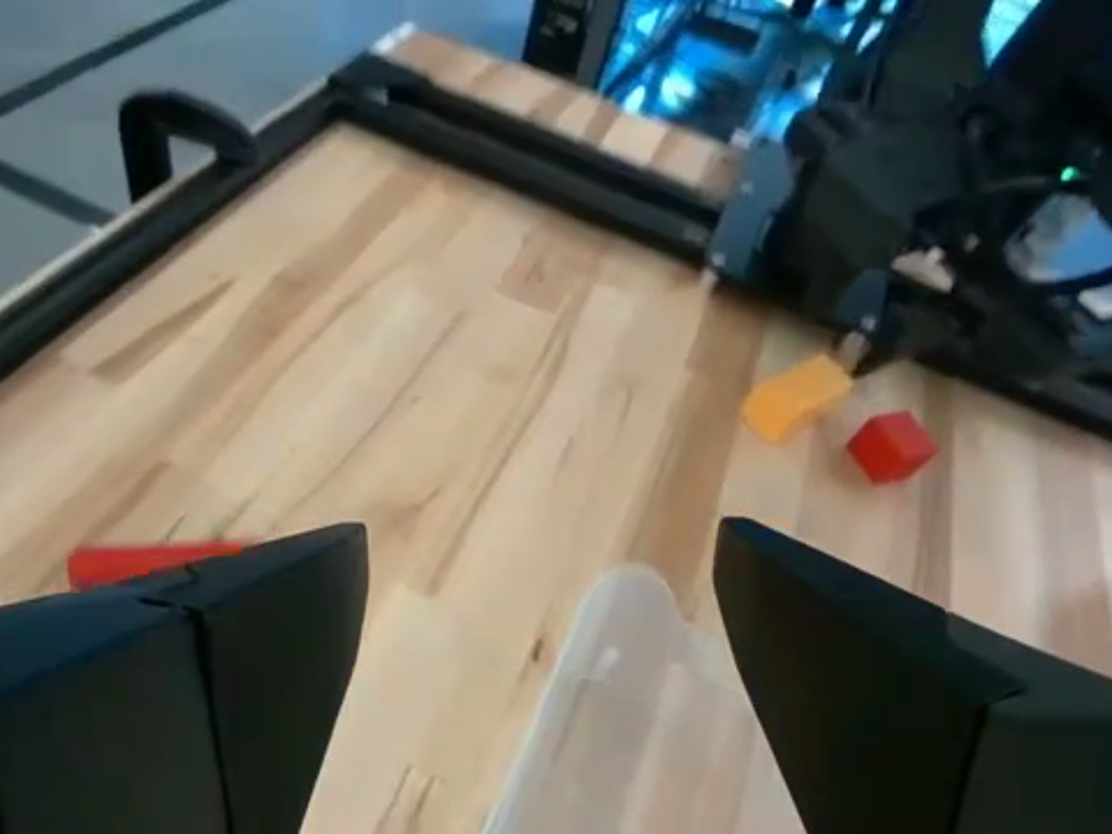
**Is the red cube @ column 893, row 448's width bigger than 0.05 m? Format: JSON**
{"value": false}

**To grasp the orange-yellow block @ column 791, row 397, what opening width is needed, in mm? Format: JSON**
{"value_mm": 34}

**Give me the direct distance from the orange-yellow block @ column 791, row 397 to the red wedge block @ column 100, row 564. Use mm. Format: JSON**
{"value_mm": 368}

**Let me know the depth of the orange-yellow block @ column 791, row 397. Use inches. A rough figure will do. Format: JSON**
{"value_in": 17}

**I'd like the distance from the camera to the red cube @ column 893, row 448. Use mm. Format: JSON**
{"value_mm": 425}

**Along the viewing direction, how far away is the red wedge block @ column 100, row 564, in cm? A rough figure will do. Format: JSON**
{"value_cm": 30}

